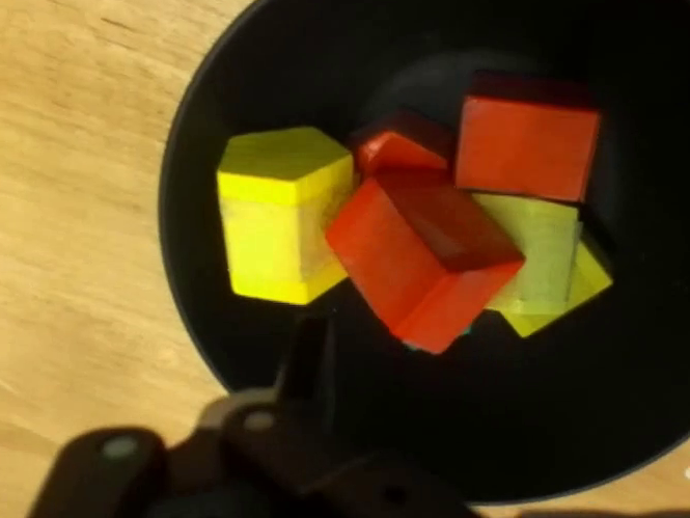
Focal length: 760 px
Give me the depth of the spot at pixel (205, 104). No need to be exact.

~201 millimetres

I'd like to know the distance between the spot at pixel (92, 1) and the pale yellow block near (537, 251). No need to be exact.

~166 millimetres

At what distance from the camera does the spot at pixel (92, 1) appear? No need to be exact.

~260 millimetres

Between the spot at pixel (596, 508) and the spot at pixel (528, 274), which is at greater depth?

the spot at pixel (596, 508)

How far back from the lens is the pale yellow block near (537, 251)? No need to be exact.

~225 millimetres

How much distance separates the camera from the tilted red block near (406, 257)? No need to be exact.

~198 millimetres

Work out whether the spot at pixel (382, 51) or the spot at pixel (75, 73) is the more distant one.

the spot at pixel (75, 73)

